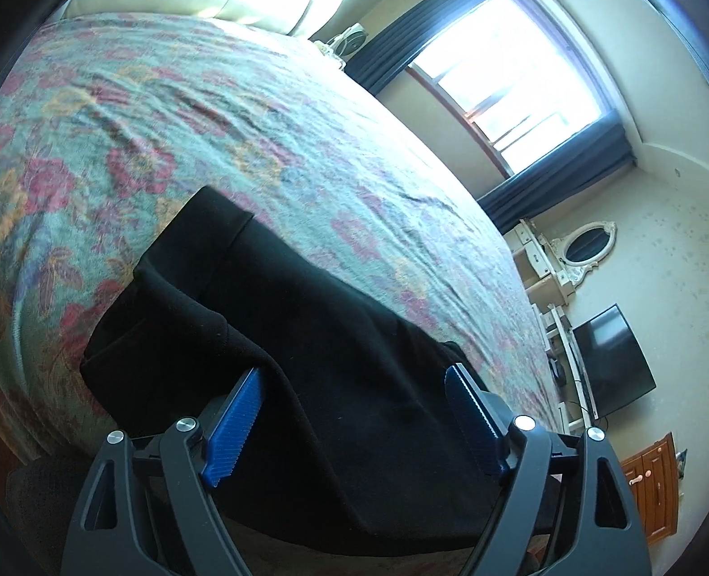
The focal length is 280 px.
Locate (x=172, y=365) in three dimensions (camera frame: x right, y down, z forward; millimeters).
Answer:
(-98, 41, 121)

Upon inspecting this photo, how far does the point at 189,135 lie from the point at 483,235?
1.12m

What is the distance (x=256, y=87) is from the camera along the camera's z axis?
0.39 m

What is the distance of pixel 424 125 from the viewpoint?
8.561 feet

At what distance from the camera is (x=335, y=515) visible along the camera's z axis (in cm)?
12.4

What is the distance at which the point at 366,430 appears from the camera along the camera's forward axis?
0.568ft

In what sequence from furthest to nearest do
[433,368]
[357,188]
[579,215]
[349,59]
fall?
[579,215]
[349,59]
[357,188]
[433,368]

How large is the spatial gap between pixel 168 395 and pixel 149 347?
0.03 meters

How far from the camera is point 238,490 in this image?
109mm

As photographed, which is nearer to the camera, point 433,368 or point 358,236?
point 433,368

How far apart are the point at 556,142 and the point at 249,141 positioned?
3665 mm

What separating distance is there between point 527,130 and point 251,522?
3718 millimetres

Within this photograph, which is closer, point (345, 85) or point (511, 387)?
point (511, 387)

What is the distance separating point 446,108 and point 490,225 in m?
1.88

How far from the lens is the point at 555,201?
2573 millimetres

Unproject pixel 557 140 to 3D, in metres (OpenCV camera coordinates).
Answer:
(2.465, -1.822, 2.309)

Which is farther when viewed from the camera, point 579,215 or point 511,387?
point 579,215

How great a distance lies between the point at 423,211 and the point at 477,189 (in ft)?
9.39

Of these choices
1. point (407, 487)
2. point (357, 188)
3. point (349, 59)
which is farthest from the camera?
point (349, 59)

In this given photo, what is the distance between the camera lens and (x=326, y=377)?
17.5cm

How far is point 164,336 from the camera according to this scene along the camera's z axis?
12.2 centimetres

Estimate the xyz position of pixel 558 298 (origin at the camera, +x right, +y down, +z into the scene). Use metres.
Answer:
(1.929, 0.085, 2.089)

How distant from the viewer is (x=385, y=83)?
228.6 centimetres
